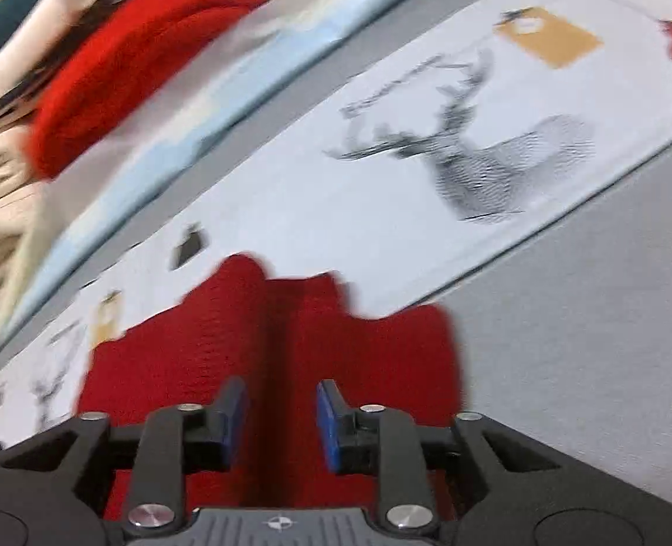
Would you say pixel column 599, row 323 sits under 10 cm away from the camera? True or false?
false
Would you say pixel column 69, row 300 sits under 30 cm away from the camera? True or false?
false
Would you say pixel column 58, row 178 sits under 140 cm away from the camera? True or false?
true
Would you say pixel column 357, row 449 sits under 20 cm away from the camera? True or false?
true
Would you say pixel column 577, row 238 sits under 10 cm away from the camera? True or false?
false
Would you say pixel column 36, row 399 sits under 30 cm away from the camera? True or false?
false
